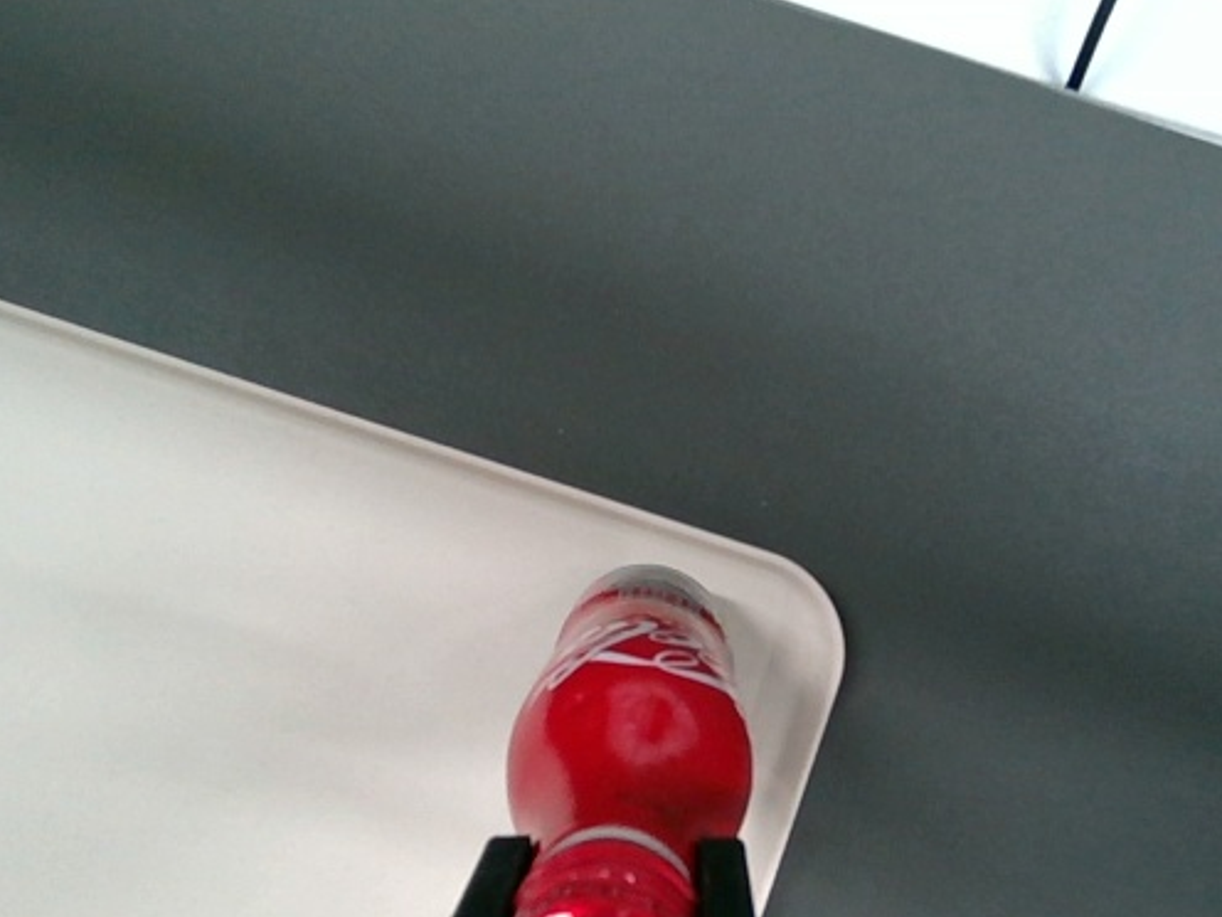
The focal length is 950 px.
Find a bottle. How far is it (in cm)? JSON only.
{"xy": [627, 738], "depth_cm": 16.9}
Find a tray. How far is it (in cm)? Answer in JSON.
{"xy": [158, 713], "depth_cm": 33.7}
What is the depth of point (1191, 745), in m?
0.337
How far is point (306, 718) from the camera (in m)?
0.337
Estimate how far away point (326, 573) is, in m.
0.338
